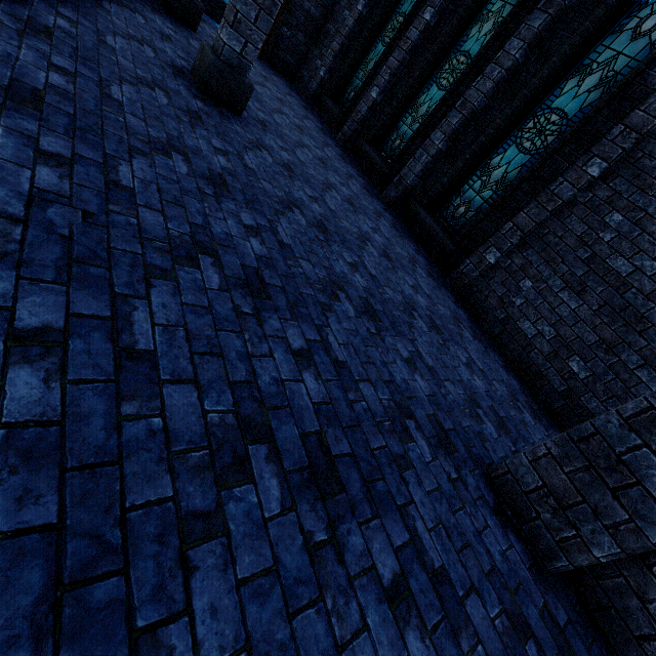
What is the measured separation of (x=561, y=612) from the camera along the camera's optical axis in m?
2.42

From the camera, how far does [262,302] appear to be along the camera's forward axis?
8.44 feet

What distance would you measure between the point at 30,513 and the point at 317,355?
179 cm

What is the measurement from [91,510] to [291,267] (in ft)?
8.05

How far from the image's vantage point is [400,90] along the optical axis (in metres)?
8.68

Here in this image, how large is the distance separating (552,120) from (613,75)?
957 mm

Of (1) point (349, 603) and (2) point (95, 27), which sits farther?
(2) point (95, 27)

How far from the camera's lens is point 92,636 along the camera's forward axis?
1.00 metres

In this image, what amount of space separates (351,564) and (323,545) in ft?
0.59

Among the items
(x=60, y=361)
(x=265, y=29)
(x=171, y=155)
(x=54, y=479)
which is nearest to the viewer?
(x=54, y=479)

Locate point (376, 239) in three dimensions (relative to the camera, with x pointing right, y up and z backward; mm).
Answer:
(854, 1555, -5754)

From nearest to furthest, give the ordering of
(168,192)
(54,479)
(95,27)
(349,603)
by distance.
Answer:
(54,479) → (349,603) → (168,192) → (95,27)

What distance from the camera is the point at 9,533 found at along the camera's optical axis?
1.02 m

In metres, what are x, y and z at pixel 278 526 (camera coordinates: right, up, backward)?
(-0.23, -0.94, -1.55)

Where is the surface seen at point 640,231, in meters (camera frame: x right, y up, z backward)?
(4.62, 1.44, -4.86)

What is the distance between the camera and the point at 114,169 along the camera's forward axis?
248cm

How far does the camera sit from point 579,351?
522cm

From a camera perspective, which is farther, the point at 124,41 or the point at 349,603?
the point at 124,41

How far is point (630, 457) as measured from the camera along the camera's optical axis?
7.58 ft

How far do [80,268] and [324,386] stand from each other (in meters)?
1.63

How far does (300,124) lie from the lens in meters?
8.12

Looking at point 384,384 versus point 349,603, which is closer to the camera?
point 349,603

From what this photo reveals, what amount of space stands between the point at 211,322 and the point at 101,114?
233 cm
